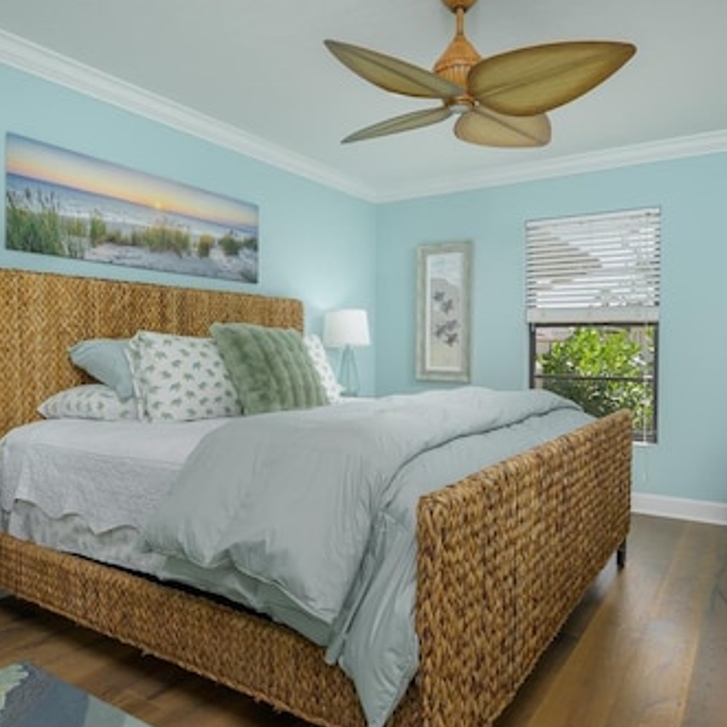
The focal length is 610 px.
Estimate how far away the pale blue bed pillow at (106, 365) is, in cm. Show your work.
Endpoints: (70, 361), (130, 361)
Actual span ~ 28.4 cm
Span in pixels = 130 - 70 = 60 px
Depth = focal length * actual span / span in pixels = 610 * 28.4 / 60 = 288.7 cm
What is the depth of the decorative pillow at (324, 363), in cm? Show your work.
Endpoints: (308, 332), (338, 401)
Actual span ~ 41.8 cm
Span in pixels = sqrt((338 - 308)**2 + (401 - 332)**2) = 75 px
Depth = focal length * actual span / span in pixels = 610 * 41.8 / 75 = 340.0 cm
